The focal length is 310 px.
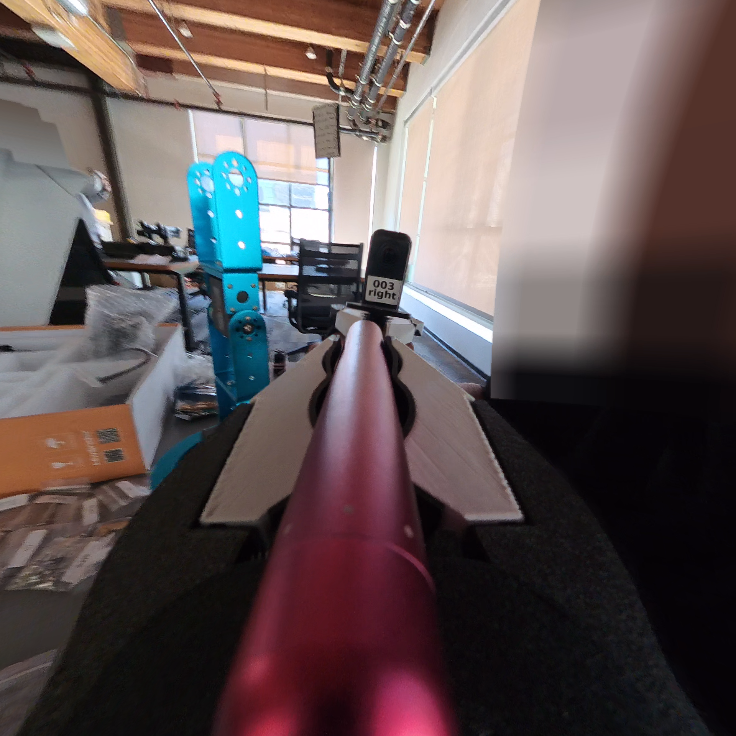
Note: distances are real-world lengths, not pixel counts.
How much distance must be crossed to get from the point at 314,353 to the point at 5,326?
684 mm

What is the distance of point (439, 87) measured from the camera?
3.537 m

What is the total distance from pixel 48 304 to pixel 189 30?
18.187 feet

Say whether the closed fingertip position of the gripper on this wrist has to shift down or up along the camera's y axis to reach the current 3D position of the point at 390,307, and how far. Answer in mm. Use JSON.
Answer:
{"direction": "up", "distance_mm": 56}

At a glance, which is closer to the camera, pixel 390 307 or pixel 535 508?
pixel 535 508

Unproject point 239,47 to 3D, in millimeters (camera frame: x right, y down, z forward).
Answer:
(-1726, -4286, 4133)

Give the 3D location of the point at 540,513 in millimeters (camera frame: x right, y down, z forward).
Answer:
(36, 30, 64)

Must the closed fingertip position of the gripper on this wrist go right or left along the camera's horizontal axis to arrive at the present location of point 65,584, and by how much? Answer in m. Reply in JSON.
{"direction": "left", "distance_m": 0.228}

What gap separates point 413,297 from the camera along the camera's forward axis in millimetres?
4360

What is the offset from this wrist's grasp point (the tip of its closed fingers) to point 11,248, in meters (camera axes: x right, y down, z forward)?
(-0.535, -0.164, 0.311)

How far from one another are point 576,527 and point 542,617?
2.3 centimetres

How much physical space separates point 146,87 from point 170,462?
23.216 feet

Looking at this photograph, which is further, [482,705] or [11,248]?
[11,248]

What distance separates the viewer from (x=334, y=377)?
101 mm

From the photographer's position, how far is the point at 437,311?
11.730 ft

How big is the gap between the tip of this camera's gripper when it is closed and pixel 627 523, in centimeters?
28.2

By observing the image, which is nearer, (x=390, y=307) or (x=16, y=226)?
(x=390, y=307)

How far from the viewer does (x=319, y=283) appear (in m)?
2.234

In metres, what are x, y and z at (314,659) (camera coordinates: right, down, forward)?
(-0.006, 0.035, 0.038)

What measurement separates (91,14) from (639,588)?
631.3 centimetres

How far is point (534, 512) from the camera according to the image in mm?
64

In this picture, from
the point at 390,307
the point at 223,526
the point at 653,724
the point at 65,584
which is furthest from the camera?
the point at 390,307

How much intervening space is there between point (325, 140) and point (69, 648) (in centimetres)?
287.4

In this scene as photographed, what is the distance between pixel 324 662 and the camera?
4.1 centimetres

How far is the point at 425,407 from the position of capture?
0.301 ft

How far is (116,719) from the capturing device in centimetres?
3.7

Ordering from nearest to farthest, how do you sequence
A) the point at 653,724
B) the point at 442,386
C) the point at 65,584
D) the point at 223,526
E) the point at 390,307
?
the point at 653,724 → the point at 223,526 → the point at 442,386 → the point at 65,584 → the point at 390,307
